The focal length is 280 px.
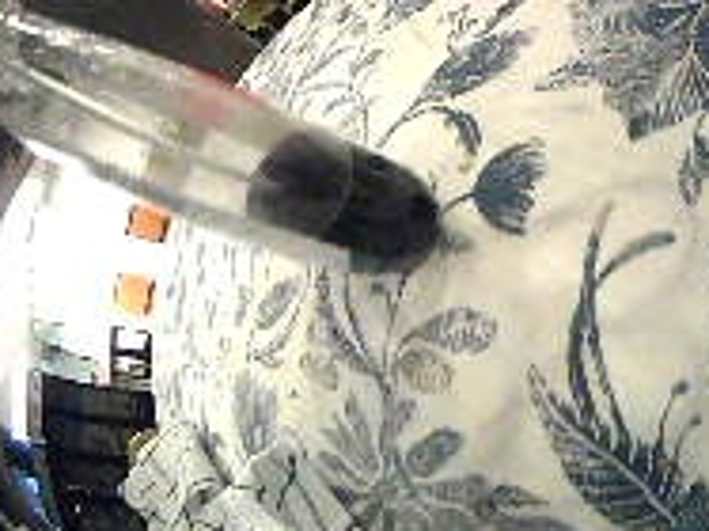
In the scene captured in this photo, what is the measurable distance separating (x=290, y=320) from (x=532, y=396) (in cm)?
15.1

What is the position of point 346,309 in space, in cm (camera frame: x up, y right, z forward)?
(-2.4, -0.4, 15.8)

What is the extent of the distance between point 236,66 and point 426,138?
5.182 ft

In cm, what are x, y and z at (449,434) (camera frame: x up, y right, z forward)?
(-7.0, 3.5, 10.6)

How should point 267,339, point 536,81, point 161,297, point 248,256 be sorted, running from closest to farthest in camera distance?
point 536,81 < point 267,339 < point 248,256 < point 161,297

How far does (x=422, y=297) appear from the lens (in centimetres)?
12.4

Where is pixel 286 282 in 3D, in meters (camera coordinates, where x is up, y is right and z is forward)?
(-0.013, -0.049, 0.207)

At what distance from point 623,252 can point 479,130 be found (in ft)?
0.262

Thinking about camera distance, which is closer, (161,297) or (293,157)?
(293,157)

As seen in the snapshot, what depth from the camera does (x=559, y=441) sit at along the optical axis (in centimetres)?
7.6

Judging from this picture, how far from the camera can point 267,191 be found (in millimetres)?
72

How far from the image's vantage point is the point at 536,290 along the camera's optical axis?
8.9 centimetres

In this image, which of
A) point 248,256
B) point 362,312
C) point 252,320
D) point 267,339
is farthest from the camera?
point 248,256

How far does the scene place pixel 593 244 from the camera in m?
0.075

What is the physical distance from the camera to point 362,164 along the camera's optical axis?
0.083 metres

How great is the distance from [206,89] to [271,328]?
178 mm

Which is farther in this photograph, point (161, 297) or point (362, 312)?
point (161, 297)

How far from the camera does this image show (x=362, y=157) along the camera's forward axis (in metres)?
0.085

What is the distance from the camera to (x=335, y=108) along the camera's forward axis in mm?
201

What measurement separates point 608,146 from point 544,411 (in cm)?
9.8

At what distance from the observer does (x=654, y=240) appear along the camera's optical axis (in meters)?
0.059

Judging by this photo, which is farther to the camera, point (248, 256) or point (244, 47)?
point (244, 47)
